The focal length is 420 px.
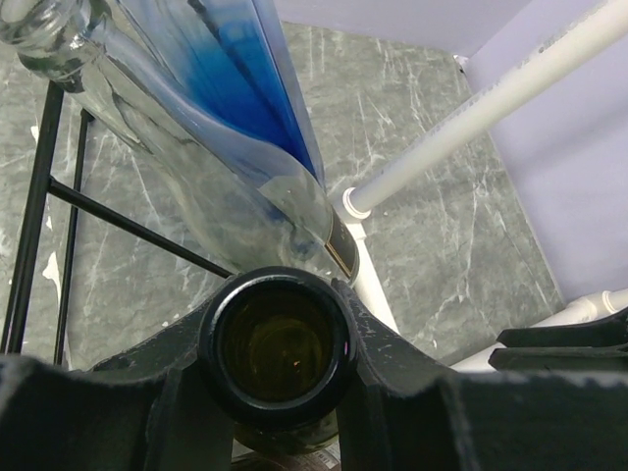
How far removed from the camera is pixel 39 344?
28.8cm

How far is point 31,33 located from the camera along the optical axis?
123 mm

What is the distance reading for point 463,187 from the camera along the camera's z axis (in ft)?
1.91

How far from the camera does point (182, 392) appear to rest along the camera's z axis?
72 millimetres

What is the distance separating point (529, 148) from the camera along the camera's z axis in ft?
2.19

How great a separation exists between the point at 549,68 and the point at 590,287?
47.7 cm

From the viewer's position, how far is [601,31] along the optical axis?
0.740ft

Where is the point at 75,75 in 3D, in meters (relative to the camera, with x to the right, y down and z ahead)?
(-0.078, -0.052, 0.136)

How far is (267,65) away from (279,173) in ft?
0.22

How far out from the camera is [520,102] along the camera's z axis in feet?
0.89

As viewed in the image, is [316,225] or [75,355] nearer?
[316,225]

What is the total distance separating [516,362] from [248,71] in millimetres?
258

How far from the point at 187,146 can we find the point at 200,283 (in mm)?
198

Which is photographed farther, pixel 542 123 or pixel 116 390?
pixel 542 123

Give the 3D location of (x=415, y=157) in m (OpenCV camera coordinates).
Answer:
(0.080, -0.061, 0.334)

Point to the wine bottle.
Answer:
[277, 345]

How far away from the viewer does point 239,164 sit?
206 millimetres

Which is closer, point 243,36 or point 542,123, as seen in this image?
point 243,36
